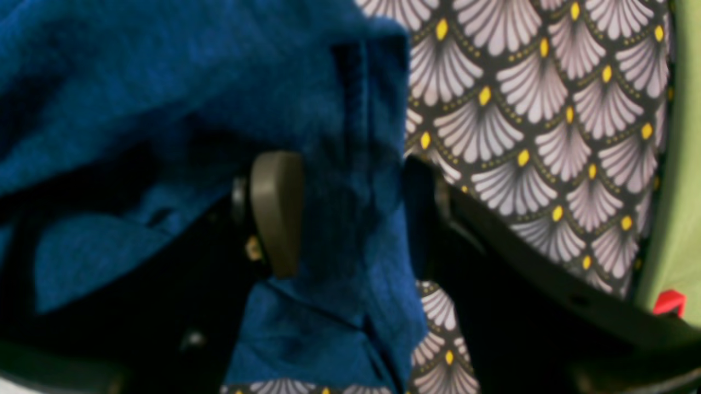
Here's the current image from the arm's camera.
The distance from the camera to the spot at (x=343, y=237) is 4.7 in.
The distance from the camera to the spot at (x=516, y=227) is 5.2 in.
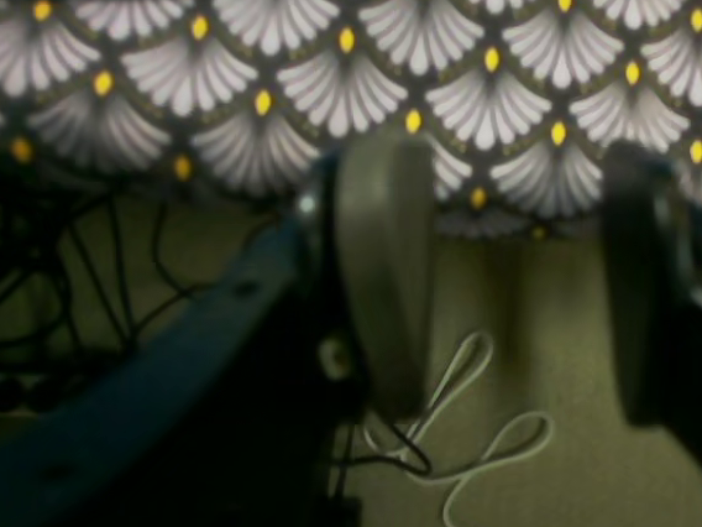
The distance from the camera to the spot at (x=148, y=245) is 38.2 in.
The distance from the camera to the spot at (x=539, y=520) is 34.7 in.
